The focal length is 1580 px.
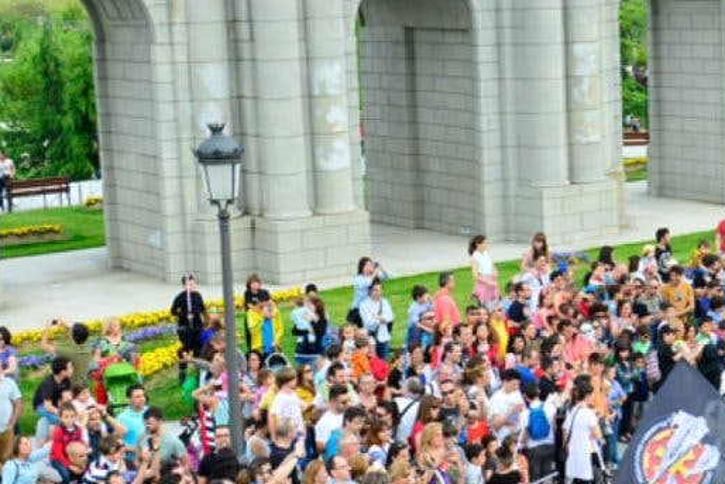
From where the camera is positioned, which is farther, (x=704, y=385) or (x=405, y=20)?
(x=405, y=20)

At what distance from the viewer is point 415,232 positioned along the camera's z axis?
3387cm

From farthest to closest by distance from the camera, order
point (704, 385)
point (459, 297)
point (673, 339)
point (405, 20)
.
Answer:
point (405, 20) > point (459, 297) > point (673, 339) > point (704, 385)

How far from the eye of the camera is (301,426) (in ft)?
53.0

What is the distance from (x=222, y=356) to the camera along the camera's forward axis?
21107 millimetres

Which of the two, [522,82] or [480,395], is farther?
[522,82]

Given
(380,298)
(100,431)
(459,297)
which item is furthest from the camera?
(459,297)

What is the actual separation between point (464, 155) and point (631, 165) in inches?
587

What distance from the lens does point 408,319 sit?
24380mm

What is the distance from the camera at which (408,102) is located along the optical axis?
111 feet

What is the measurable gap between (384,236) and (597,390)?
54.1 feet

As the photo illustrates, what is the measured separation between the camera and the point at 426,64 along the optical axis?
108 feet

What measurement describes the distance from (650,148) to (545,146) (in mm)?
7243

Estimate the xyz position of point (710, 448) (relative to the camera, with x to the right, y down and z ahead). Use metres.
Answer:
(2.93, 1.74, 13.29)

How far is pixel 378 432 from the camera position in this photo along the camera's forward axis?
15.3 m

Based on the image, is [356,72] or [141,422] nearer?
[141,422]

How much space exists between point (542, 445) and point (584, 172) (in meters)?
15.3

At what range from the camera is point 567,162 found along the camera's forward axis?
31.3 meters

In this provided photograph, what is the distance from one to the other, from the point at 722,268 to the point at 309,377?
340 inches

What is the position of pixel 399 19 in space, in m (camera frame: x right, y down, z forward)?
(0.79, -4.72, 33.37)

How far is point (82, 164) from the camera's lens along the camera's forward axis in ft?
168

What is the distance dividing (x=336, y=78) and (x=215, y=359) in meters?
8.82

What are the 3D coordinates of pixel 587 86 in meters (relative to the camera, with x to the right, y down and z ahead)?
(4.47, -3.08, 31.11)
